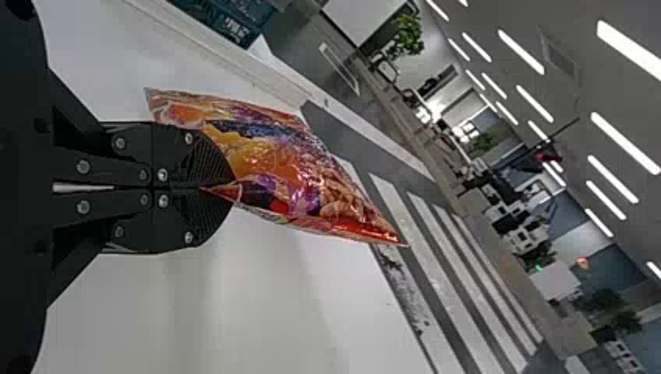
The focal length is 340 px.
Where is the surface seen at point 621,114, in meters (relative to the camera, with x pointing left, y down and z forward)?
(-3.910, -0.975, 4.597)

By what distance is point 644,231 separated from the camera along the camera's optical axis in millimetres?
7748

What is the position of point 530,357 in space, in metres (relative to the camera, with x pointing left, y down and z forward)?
(-2.269, 2.007, 3.905)

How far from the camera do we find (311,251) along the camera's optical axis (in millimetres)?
442

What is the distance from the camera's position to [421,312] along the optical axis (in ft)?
7.987

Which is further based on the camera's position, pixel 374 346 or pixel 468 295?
pixel 468 295

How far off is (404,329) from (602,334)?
1506.7 centimetres

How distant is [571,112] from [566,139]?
6.418ft

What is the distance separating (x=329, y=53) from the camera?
6.490 m

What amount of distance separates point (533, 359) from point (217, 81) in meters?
4.835

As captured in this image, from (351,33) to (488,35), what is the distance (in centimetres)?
415.3

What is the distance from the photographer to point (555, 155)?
5734 millimetres

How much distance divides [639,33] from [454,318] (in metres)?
3.138

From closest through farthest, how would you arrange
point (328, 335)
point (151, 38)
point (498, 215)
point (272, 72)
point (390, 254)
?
1. point (328, 335)
2. point (151, 38)
3. point (272, 72)
4. point (390, 254)
5. point (498, 215)

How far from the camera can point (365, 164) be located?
145.00 inches

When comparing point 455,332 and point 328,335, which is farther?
point 455,332

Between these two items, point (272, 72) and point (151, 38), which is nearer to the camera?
point (151, 38)

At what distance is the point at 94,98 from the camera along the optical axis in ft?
1.069

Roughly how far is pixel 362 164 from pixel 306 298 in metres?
3.271

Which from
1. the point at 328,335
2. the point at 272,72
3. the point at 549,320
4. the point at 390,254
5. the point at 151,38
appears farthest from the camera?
the point at 549,320

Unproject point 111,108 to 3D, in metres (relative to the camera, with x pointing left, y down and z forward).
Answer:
(0.224, -0.077, 0.336)

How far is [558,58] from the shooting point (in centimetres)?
499.4

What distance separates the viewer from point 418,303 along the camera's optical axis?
2.477 metres
